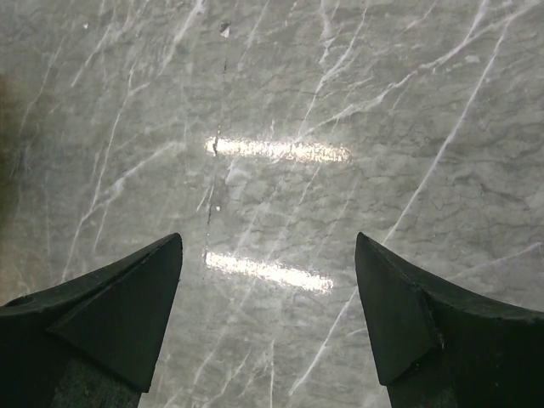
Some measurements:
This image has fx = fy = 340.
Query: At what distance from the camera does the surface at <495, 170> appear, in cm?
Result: About 23 cm from the camera.
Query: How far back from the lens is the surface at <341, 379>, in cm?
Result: Looks like 27 cm.
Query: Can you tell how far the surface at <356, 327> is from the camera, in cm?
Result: Around 27 cm.
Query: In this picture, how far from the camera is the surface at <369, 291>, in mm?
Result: Roughly 124 mm from the viewpoint.
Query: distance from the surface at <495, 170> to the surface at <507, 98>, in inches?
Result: Around 2 in.
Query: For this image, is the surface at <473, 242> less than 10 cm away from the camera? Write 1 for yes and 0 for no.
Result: 0
